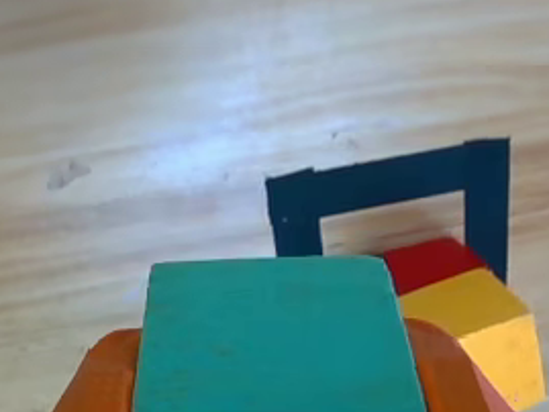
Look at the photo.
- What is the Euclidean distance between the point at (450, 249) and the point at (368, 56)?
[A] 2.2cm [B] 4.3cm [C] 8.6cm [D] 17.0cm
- C
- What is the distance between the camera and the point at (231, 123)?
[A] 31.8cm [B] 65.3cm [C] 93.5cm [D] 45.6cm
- A
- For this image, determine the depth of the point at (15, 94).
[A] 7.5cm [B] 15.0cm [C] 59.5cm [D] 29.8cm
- D
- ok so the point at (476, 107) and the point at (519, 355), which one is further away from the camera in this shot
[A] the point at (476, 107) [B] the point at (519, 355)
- A
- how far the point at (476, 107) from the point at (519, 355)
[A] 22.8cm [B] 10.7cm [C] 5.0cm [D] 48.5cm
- B
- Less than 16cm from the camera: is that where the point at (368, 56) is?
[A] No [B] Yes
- A
